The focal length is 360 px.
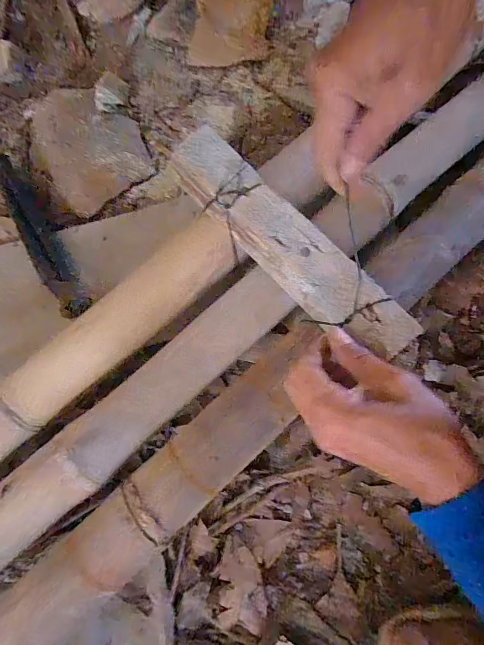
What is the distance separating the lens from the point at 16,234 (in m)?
0.47

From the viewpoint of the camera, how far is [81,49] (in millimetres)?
574

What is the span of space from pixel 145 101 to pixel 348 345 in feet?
1.58

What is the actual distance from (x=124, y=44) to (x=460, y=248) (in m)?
0.57

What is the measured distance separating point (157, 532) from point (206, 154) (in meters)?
0.33

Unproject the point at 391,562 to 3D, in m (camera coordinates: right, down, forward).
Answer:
(0.176, 0.282, 0.418)

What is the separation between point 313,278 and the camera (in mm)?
301

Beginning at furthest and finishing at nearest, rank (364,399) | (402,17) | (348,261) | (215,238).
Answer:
(402,17), (215,238), (348,261), (364,399)

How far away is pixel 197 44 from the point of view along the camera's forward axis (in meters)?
0.52

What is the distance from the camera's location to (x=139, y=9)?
55.0 centimetres

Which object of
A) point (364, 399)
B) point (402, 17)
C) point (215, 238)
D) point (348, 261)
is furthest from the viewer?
point (402, 17)

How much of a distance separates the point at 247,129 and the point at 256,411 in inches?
15.58

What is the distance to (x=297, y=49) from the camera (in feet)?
1.73

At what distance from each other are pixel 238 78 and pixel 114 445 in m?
0.52

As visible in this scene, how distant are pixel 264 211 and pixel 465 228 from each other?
20.9 centimetres

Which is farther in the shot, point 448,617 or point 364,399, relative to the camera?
point 448,617

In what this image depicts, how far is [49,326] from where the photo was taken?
437 mm

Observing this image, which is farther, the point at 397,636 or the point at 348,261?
the point at 397,636

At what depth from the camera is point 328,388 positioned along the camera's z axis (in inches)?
9.60

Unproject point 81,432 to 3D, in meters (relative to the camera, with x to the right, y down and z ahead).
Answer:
(-0.144, 0.098, 0.320)

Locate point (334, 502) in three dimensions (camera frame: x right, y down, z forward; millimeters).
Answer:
(110, 216, 426)

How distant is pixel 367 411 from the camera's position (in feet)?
0.75

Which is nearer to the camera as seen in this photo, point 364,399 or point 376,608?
point 364,399
